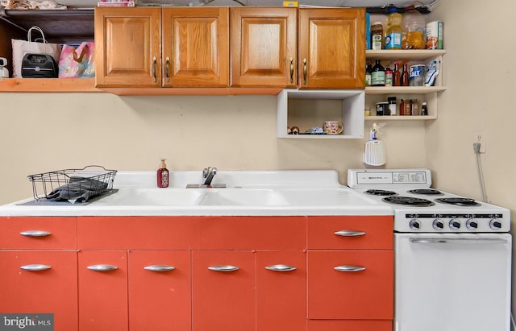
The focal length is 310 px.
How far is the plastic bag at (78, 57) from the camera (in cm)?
212.3
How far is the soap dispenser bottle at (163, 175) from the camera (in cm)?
210.9
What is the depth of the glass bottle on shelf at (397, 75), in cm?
211.9
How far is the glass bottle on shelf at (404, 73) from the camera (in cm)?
212.9
